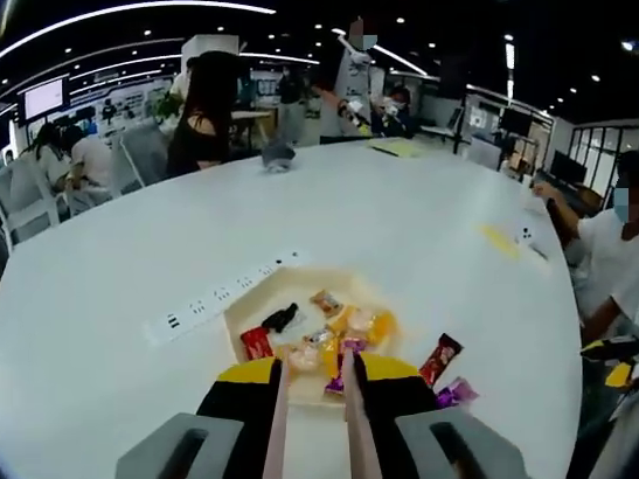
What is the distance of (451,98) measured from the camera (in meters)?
1.603

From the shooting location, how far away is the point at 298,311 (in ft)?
1.049

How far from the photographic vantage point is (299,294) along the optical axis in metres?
0.342

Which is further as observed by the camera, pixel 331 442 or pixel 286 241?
pixel 286 241

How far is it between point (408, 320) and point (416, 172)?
0.794m

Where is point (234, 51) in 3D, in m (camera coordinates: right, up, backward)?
(-1.840, 4.151, -4.070)

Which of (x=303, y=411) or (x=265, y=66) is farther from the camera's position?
(x=265, y=66)

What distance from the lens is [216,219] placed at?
0.515 metres

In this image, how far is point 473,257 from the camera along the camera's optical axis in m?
0.467

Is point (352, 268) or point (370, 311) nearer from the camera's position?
point (370, 311)

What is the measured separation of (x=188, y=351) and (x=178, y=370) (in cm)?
3.1

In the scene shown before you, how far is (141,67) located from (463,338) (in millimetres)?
6520

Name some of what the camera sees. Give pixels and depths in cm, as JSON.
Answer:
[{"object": "white power strip", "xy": [224, 294], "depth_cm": 33.8}, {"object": "white table", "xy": [398, 213], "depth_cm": 60.6}, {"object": "purple candy", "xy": [455, 393], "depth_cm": 20.7}, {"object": "tray", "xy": [263, 302], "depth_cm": 32.0}, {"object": "red bar", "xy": [439, 360], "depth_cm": 25.3}]

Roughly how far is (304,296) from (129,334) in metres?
0.263

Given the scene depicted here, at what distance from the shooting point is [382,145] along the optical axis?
52.66 inches

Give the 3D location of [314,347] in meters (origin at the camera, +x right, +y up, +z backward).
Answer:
(-0.005, -0.119, -0.255)

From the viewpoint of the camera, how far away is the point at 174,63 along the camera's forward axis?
3913 mm

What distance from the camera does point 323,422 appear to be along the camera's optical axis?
202mm
